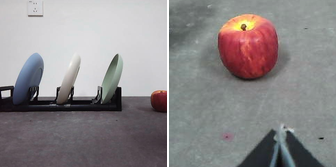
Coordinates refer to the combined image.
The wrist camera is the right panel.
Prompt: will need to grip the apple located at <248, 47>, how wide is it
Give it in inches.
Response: 2.7 in

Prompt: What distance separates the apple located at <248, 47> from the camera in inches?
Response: Depth: 13.1 in.

